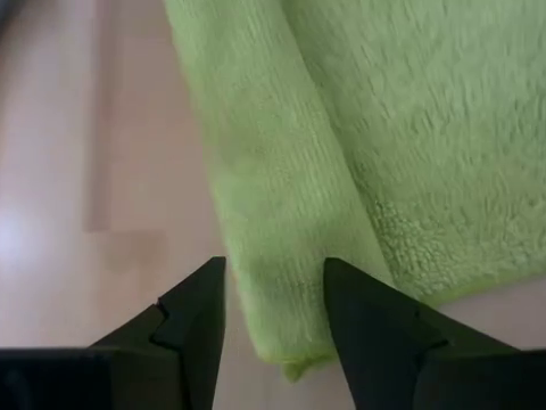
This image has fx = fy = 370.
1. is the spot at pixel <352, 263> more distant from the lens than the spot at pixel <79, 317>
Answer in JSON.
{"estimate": false}
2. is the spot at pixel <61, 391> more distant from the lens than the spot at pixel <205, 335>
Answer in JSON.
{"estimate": false}
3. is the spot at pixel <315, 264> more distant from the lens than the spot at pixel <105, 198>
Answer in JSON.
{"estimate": false}
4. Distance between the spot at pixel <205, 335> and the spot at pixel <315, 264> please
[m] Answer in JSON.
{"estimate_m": 0.047}
